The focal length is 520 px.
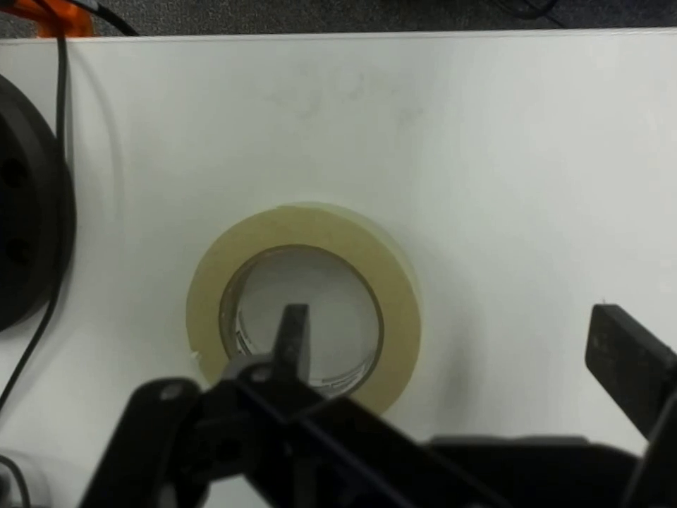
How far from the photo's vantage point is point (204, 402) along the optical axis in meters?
0.112

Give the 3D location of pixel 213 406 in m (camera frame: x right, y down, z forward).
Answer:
(-0.027, 0.033, 0.112)

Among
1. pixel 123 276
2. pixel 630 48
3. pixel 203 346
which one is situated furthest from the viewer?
pixel 123 276

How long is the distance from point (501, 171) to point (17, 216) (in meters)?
0.245

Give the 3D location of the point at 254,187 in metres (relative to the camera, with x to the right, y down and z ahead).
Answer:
(-0.042, -0.033, 0.258)

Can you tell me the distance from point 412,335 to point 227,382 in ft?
0.418

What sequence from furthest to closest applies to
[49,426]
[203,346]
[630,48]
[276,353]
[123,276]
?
[49,426] → [123,276] → [203,346] → [630,48] → [276,353]

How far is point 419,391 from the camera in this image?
0.265 m

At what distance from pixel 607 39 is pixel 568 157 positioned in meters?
0.049

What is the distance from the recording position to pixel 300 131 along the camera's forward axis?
0.247 meters

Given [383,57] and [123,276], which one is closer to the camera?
[383,57]

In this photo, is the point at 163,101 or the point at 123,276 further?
the point at 123,276

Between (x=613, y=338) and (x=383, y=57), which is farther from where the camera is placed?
(x=383, y=57)

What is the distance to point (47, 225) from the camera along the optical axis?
27.4 centimetres

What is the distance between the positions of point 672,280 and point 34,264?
0.317m

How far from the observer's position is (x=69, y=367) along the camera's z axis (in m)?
0.310

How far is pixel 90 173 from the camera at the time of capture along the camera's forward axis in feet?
0.912

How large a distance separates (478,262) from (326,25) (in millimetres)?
846

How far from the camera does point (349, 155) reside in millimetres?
245

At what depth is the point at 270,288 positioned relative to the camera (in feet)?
0.875

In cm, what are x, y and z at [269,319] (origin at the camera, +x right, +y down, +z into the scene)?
(-3.6, 3.4, 27.0)

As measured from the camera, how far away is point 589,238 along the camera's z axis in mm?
233

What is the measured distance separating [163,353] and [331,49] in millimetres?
186
